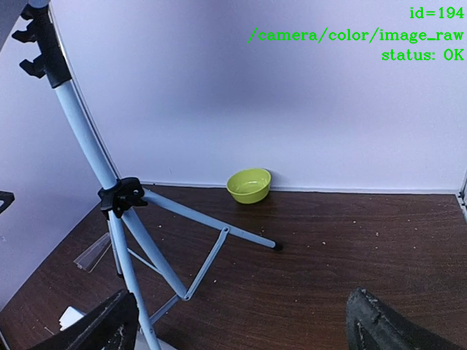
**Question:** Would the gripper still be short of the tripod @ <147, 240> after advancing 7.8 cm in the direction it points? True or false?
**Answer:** true

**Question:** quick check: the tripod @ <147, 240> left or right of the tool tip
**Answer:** left

